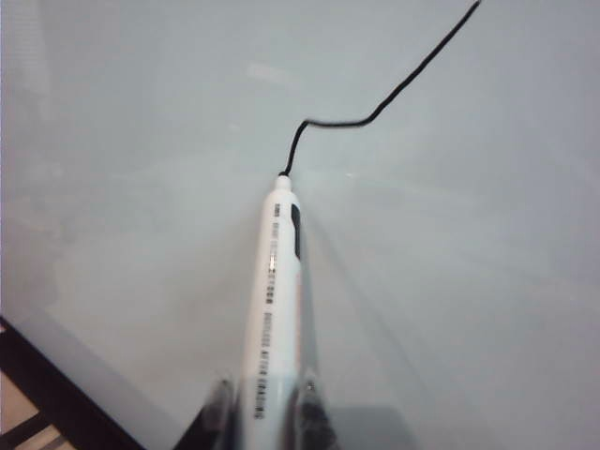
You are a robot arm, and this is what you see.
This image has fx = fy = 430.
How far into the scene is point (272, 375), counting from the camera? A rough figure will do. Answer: ~10 centimetres
